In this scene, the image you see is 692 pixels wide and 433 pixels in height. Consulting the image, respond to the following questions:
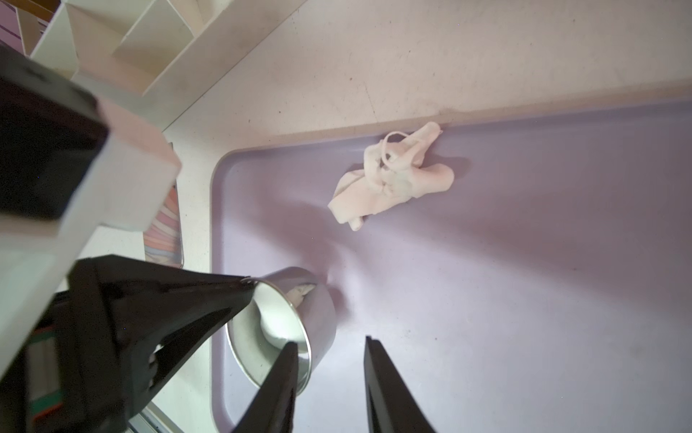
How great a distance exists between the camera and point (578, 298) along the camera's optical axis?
14.1 centimetres

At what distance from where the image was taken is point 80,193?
6.8 cm

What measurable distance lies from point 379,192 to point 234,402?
0.24m

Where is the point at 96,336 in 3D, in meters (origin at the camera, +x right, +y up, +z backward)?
(-0.092, -0.043, -0.093)

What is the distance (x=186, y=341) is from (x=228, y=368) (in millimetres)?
134

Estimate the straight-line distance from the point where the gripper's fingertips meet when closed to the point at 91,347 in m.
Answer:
0.09

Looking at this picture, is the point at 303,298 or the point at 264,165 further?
the point at 264,165

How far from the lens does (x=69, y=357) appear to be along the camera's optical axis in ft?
0.28

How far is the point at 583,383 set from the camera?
0.14 metres

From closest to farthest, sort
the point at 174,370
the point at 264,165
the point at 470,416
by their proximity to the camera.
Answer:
the point at 174,370
the point at 470,416
the point at 264,165

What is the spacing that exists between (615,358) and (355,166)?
0.616 feet

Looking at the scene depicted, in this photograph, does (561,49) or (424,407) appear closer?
(561,49)

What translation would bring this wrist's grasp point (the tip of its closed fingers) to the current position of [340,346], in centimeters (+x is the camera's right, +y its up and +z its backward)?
(0.3, -4.8, -10.3)

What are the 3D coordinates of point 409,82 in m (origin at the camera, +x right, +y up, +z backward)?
(0.053, 0.091, -0.176)

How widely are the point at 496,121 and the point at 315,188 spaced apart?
0.13m

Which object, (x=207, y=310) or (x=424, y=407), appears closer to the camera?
(x=207, y=310)

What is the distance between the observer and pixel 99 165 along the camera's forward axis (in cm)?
6.8

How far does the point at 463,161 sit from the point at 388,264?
85mm

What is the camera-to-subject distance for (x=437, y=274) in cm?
16.9

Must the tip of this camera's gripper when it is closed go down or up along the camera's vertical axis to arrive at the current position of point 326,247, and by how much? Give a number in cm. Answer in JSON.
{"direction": "up", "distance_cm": 2.7}

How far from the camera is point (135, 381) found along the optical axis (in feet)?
0.36

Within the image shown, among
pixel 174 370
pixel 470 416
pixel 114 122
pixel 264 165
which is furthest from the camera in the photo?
pixel 264 165

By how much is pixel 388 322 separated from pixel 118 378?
0.15 meters

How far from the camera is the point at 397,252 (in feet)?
0.59

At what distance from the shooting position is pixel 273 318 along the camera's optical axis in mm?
180

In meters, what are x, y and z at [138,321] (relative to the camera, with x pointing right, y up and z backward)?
(-0.088, -0.043, -0.107)

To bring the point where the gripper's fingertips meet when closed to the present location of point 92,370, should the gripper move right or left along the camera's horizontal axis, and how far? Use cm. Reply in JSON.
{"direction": "left", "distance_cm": 8.7}
